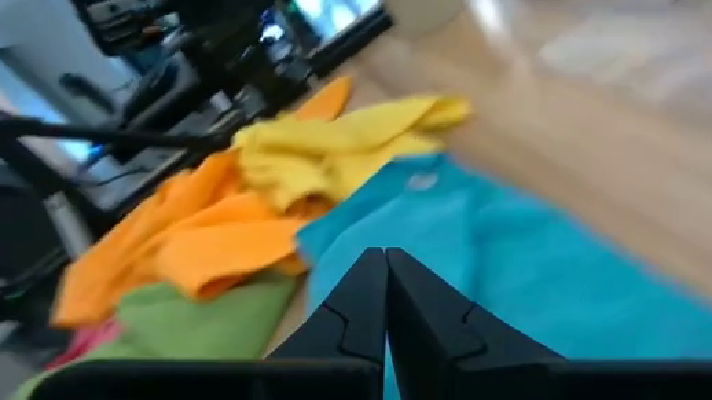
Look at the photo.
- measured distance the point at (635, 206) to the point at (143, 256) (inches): 19.2
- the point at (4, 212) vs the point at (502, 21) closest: point at (502, 21)
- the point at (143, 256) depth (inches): 20.3
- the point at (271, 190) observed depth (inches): 16.3
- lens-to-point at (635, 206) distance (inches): 9.3
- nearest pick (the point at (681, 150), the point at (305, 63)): point at (681, 150)
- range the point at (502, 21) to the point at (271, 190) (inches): 12.4
